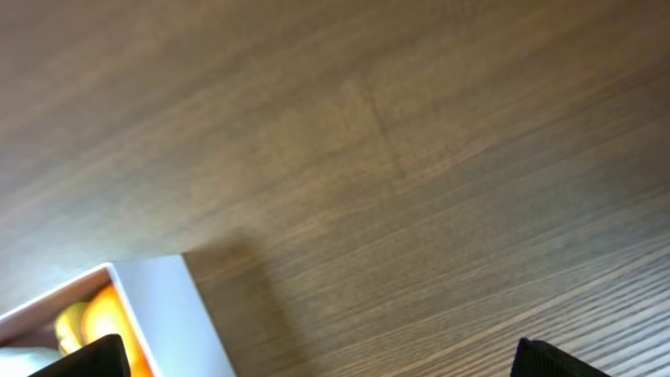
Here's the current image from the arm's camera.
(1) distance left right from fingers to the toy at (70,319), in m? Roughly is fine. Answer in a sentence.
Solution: The side offset from the fingertips to the toy at (70,319) works out to 0.19 m left.
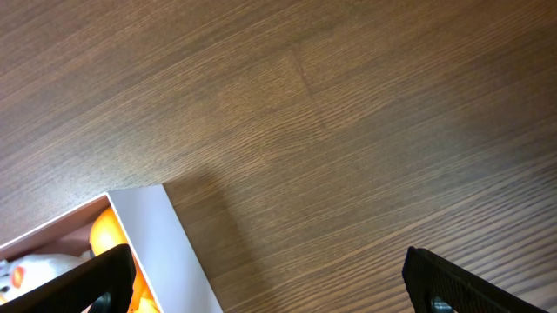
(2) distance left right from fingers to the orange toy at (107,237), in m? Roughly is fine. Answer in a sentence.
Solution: The side offset from the fingertips to the orange toy at (107,237) works out to 0.15 m left.
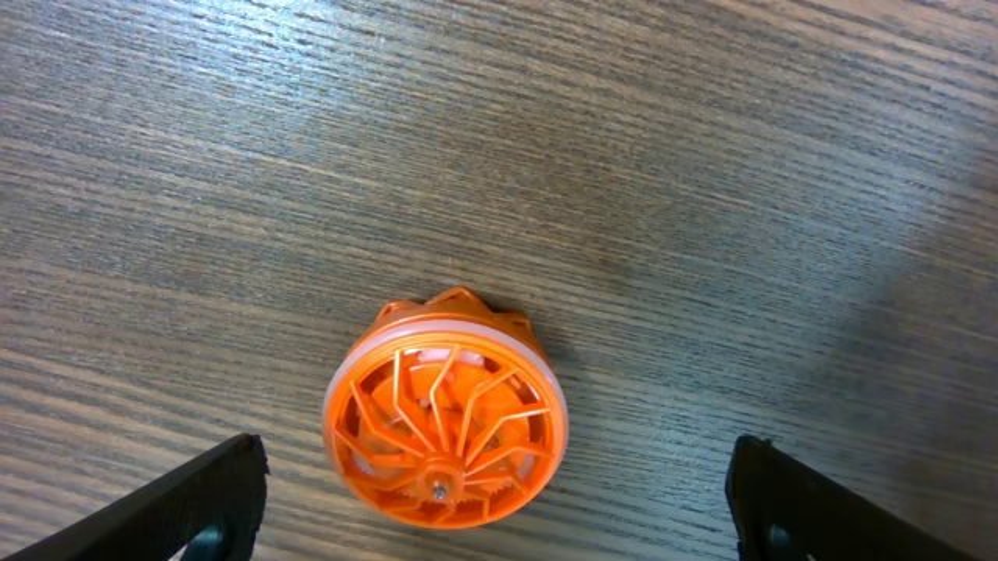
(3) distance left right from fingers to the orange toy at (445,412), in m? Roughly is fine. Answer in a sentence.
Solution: The side offset from the fingertips to the orange toy at (445,412) works out to 0.01 m left.
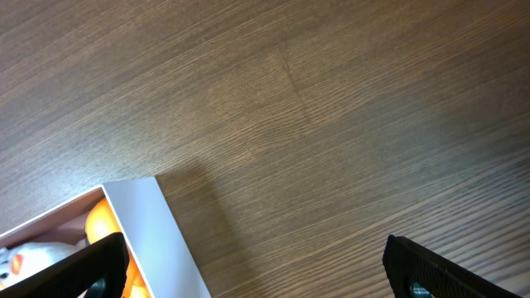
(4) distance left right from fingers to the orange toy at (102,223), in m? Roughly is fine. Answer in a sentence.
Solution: The side offset from the fingertips to the orange toy at (102,223) works out to 0.15 m left.
